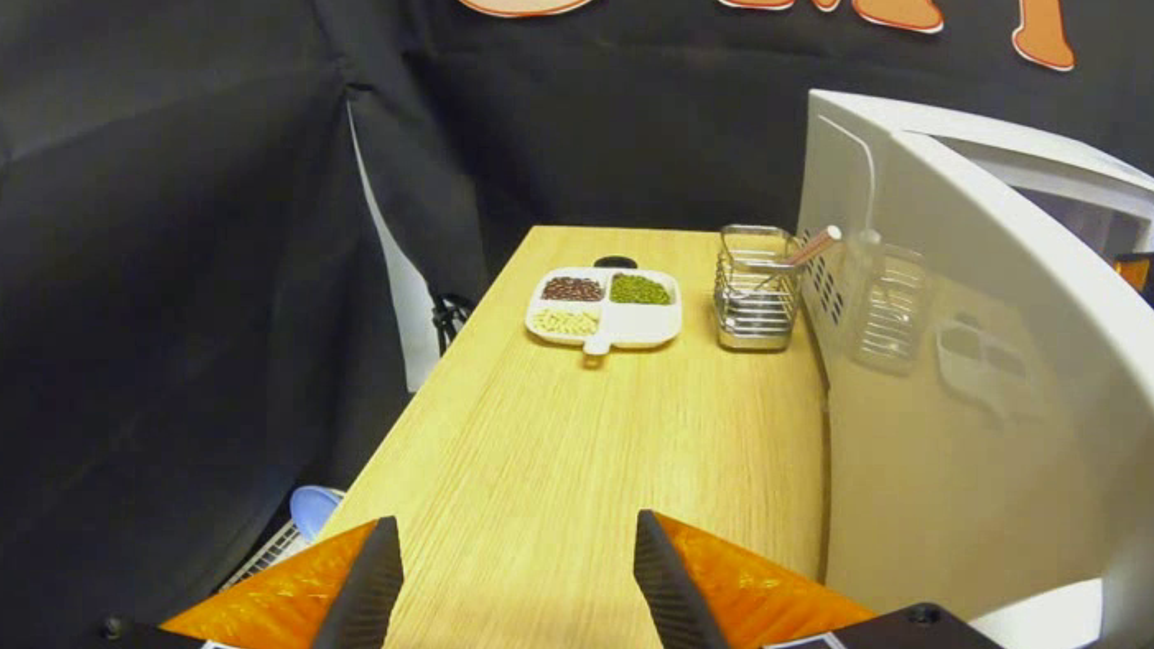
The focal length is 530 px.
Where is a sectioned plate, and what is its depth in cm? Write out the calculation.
Location: (639, 323)
Edges: (529, 305), (681, 310)
Apparent span = sqrt((681 - 529)^2 + (310 - 305)^2) = 152 px
True span ≈ 17.2 cm
Distance = focal length * true span / apparent span = 530 * 17.2 / 152 = 60.0 cm
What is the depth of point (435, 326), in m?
1.229
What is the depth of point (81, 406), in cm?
49.5
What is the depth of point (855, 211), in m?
0.366
